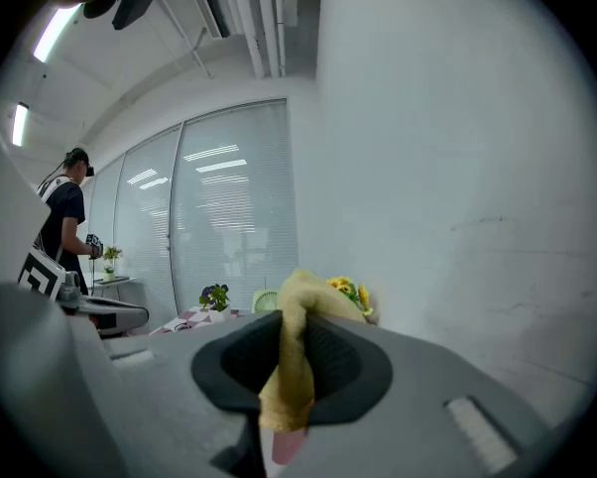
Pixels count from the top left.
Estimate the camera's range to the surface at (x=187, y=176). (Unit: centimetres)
107.3 centimetres

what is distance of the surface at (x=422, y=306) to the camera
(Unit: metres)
0.244 metres

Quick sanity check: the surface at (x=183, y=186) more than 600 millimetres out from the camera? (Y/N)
Y

